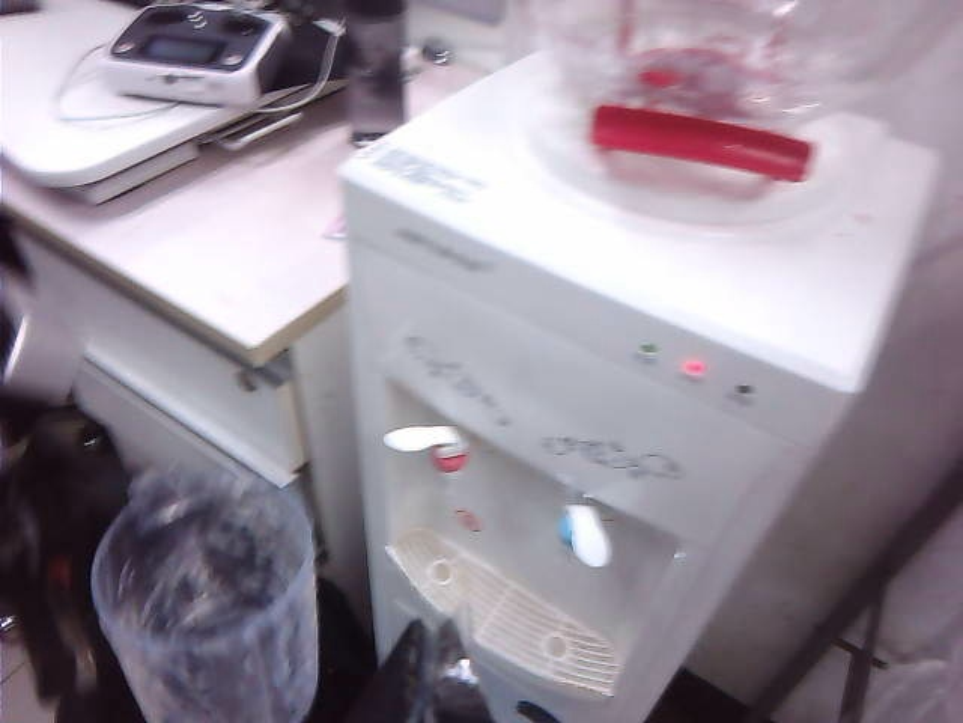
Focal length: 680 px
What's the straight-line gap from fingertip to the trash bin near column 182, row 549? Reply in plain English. roughly 20.9 cm
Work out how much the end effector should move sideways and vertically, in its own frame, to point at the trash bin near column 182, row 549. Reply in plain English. You'd move 11.4 cm left and 12.2 cm down.
